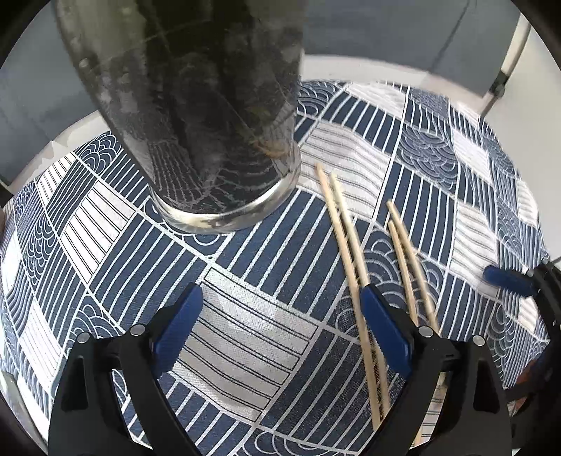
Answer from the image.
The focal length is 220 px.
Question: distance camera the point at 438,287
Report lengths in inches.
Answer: Roughly 5 inches.

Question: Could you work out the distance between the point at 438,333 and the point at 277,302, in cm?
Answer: Roughly 12 centimetres.

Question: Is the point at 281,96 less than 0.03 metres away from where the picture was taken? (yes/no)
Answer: No.

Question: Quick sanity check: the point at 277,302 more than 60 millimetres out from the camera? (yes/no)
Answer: Yes.

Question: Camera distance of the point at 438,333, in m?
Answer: Roughly 0.11 metres.

